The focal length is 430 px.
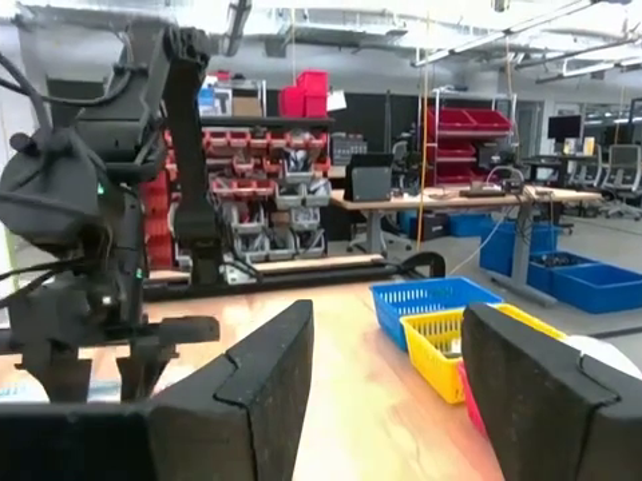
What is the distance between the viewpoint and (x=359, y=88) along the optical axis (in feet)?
16.47

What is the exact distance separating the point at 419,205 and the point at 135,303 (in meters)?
2.17

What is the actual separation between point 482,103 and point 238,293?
5.03 m

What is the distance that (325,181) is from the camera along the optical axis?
92.64 inches

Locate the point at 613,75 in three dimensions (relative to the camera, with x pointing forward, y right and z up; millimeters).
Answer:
(5166, 3641, 2060)

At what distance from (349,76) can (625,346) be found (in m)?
3.91

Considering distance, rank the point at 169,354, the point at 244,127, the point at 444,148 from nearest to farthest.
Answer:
the point at 169,354 < the point at 244,127 < the point at 444,148

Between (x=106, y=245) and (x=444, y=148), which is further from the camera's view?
(x=444, y=148)

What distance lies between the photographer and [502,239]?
319.8 centimetres

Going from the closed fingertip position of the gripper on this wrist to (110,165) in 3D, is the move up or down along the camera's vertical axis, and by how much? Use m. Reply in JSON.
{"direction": "up", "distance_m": 0.078}

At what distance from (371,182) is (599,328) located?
5.236ft

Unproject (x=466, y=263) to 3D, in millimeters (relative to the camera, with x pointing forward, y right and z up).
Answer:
(3505, 1199, -192)

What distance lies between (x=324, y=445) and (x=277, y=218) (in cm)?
207.8

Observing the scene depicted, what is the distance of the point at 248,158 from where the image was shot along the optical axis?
2.31m

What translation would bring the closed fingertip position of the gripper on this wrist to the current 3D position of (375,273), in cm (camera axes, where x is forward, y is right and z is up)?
(69.5, 8.6, -4.2)

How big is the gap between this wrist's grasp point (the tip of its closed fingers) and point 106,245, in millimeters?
279

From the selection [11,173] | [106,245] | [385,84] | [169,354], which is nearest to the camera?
[11,173]

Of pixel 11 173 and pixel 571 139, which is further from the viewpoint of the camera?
pixel 571 139

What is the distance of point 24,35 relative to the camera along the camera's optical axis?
448.2cm

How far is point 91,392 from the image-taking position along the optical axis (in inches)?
16.84

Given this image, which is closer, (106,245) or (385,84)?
(106,245)

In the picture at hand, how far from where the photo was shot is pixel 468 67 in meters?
5.14

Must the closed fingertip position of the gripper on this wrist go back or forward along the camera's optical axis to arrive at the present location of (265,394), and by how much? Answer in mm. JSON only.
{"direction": "back", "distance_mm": 43}

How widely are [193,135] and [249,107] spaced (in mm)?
2024

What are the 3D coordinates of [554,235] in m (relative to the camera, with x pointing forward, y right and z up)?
(3.295, 1.836, 0.038)

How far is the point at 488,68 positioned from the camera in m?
5.16

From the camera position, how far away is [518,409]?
76 millimetres
